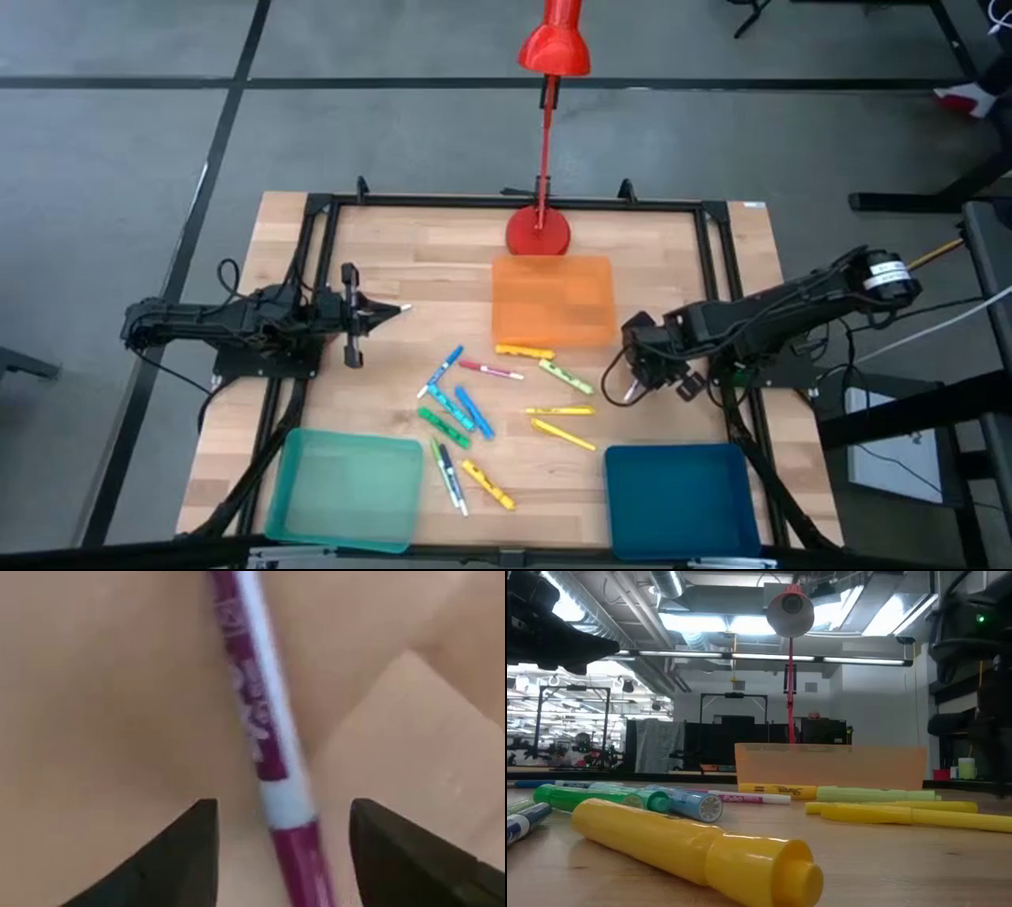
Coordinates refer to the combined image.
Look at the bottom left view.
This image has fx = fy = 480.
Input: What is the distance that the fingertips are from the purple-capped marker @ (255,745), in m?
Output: roughly 0.019 meters
